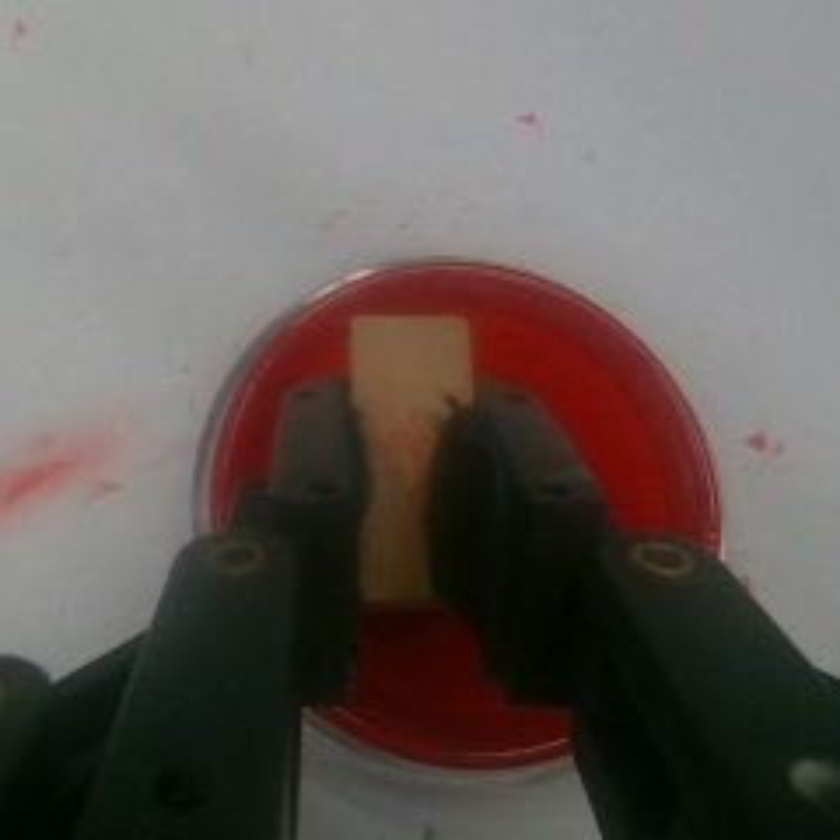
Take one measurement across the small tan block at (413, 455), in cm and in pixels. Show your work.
Real span ~ 3.5 cm
Endpoints: (413, 316), (413, 607)
Span in the image = 607 - 316 = 291 px
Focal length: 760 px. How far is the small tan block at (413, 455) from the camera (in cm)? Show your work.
Depth = focal length * real span / span in the image = 760 * 3.5 / 291 = 9.1 cm
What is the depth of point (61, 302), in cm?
13.2
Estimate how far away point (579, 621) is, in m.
0.07
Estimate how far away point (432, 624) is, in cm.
9.0
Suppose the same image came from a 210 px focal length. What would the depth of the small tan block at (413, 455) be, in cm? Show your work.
Depth = focal length * real span / span in the image = 210 * 3.5 / 291 = 2.5 cm
